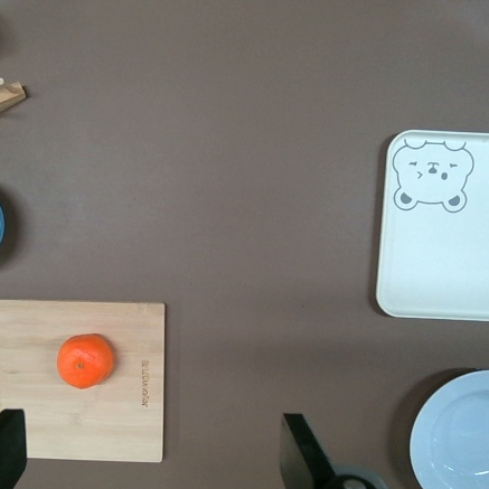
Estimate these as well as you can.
How far away along the pointing direction is the orange at [84, 360] from the gripper fingertips?
Options: 40.9 centimetres | 80.2 centimetres
40.9 centimetres
Relative to the gripper, how far over to the left or right is the orange at [84, 360]?
Options: left: 12.0 centimetres | right: 12.0 centimetres
left: 12.0 centimetres
